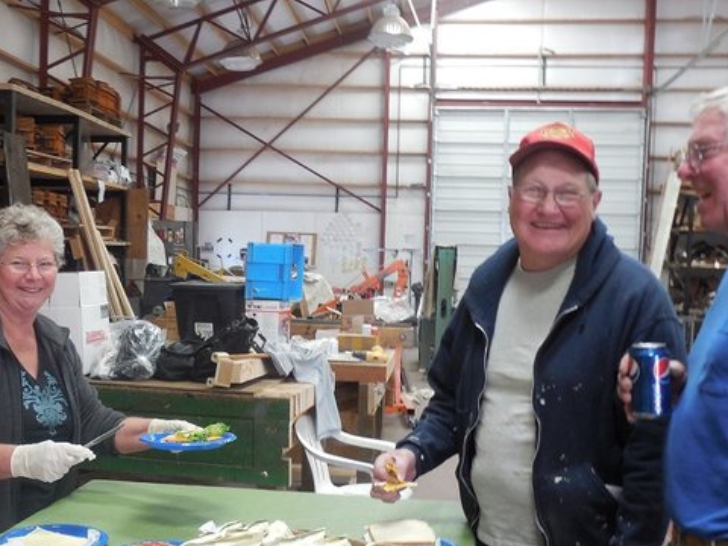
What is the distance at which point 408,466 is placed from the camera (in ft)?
6.48

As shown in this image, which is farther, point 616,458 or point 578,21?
point 578,21

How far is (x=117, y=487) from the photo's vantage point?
226 centimetres

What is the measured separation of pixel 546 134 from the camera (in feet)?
5.90

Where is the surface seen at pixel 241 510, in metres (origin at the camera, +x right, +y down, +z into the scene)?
(-0.31, 0.61, 2.09)

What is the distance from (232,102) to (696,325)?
8.48 metres

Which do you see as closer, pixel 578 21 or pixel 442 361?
pixel 442 361

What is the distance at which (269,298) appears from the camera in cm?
478

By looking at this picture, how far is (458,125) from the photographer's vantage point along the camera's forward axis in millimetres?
14396

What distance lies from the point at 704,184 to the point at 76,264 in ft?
18.6

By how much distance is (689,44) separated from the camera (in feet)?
46.1

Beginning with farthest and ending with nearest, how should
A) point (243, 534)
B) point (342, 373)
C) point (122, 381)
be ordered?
point (342, 373)
point (122, 381)
point (243, 534)

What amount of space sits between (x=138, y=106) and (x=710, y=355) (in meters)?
11.8

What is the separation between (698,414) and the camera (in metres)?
1.45

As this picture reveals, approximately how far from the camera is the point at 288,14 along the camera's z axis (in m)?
13.1

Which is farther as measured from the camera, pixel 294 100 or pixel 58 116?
pixel 294 100

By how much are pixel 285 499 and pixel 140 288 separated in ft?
20.7

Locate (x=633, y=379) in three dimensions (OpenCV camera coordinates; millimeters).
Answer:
(487, 196, 1560)

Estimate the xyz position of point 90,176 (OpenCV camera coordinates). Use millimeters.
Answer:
(-2597, -915, 7744)

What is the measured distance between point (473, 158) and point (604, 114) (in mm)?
2160

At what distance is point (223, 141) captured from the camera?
1472 centimetres

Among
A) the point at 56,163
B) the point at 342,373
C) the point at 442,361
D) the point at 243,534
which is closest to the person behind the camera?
the point at 243,534

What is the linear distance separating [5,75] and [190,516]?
7.64 m
